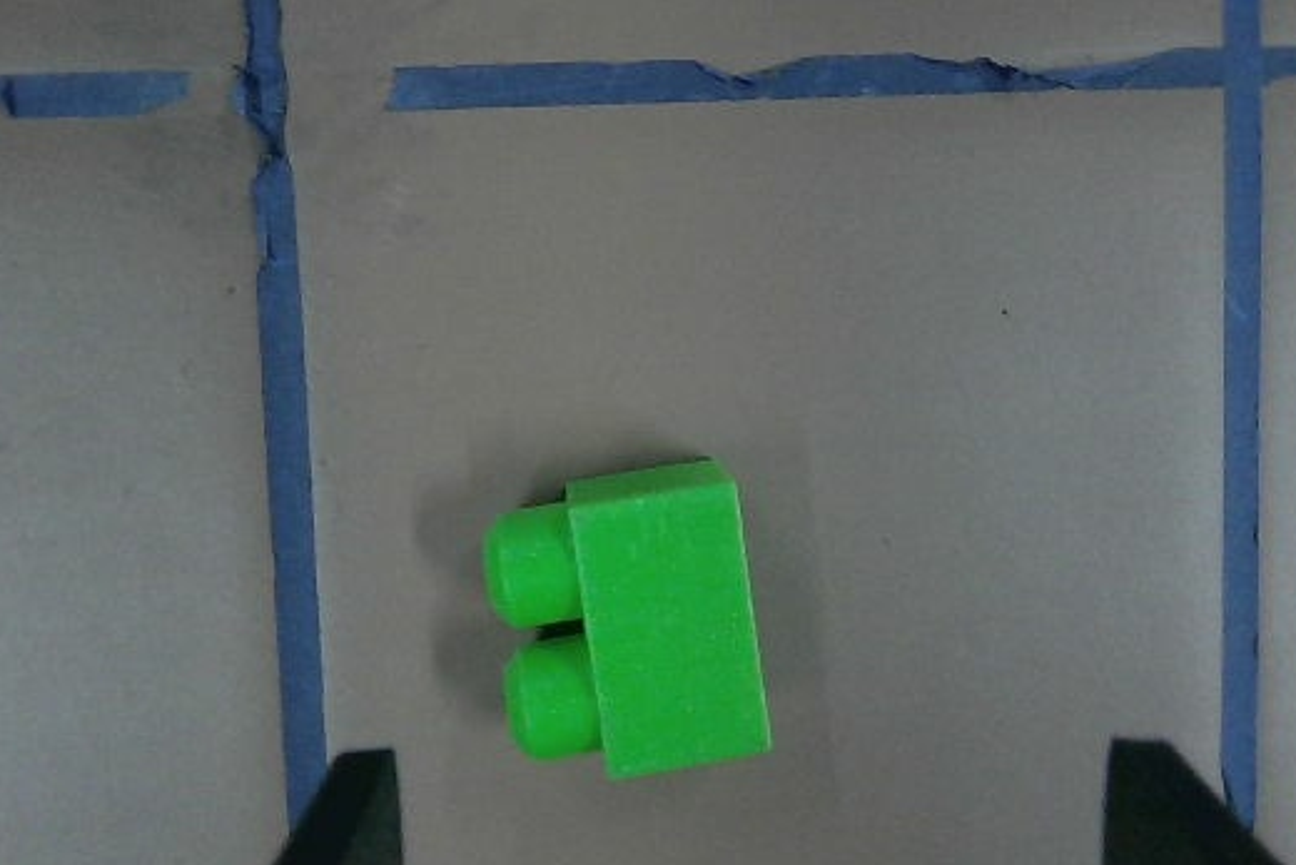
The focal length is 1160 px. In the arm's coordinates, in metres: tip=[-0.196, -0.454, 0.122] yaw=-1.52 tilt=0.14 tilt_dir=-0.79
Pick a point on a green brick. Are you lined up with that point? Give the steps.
Green brick: at (636, 559)
Spot straight below the gripper: (672, 611)
Error right in the image: about -0.007 m
Error up in the image: about 0.012 m
Image right, in the arm's axes = (cos(yaw), sin(yaw)) = (cos(-1.52), sin(-1.52)) = (0.051, -0.999)
Image up, in the arm's axes = (-sin(yaw), cos(yaw)) = (0.999, 0.051)
Move = error right * image right + error up * image up = -0.007 * (0.051, -0.999) + 0.012 * (0.999, 0.051) = (0.012, 0.008) m
New position = tip + move = (-0.196, -0.454) + (0.012, 0.008) = (-0.184, -0.446) m
Distance to move = sqrt(0.012^2 + 0.008^2) = 0.014 m
Lined up (within 0.02 m)? 0.014 < 0.02, so yes
